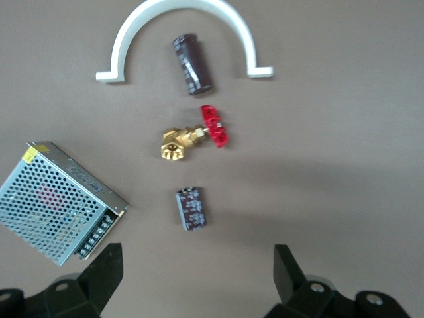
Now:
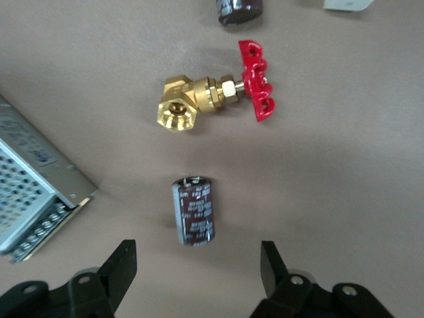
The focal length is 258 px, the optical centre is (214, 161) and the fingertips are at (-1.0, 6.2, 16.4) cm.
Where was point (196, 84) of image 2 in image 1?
[181, 132]
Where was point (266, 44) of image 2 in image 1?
[220, 102]
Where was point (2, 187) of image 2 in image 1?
[75, 208]
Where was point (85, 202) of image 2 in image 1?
[121, 214]
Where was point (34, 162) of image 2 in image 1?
[92, 190]
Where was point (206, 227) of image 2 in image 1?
[199, 217]
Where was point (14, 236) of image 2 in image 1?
[81, 240]
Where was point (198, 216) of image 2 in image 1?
[193, 210]
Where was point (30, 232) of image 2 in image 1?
[90, 236]
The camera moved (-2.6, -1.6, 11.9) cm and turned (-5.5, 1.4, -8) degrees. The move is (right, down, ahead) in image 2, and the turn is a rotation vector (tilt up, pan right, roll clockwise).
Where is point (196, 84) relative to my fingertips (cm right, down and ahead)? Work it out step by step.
Match in image 1: (181, 132)
Lens distortion: small
Without the rotation = (181, 132) rotated by (5.5, -1.4, 8) degrees = (180, 102)
Shift in y = 102 - 84 = 18 px
Pixels from centre = 102 - 161 = -59 px
Depth = (focal length * move down - pixels from centre * move ahead) / shift = (258 * (-1.6) - (-59) * 11.9) / 18 = (-412.8 - (-702.1)) / 18 = 289.3 / 18 = 16.1 cm
Right of the camera = (x - centre x) * depth / focal length = (196 - 214) * 16.1 / 258 = -1.1 cm
Down from the camera = (y - centre y) * depth / focal length = (84 - 161) * 16.1 / 258 = -4.8 cm
Offset = (right, down, depth) - fingertips = (-1.1, -4.8, 16.1) - (-1.0, 6.2, 16.4) = (-0.1, -11.0, -0.3) cm
Is that point where the fingertips would close? no
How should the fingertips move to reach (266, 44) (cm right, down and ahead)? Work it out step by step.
Match in image 1: (220, 102)
Lens distortion: small
Without the rotation = (220, 102) rotated by (5.5, -1.4, 8) degrees = (224, 76)
Shift in x = 224 - 266 = -42 px
Pixels from centre = 224 - 214 = 10 px
Depth = (focal length * move right - pixels from centre * move ahead) / shift = (258 * (-2.6) - 10 * 11.9) / (-42) = (-670.8 - 119) / (-42) = -789.8 / (-42) = 18.8 cm
Right of the camera = (x - centre x) * depth / focal length = (266 - 214) * 18.8 / 258 = 3.8 cm
Down from the camera = (y - centre y) * depth / focal length = (44 - 161) * 18.8 / 258 = -8.5 cm
Offset = (right, down, depth) - fingertips = (3.8, -8.5, 18.8) - (-1.0, 6.2, 16.4) = (4.8, -14.7, 2.4) cm
Is that point where the fingertips would close? no
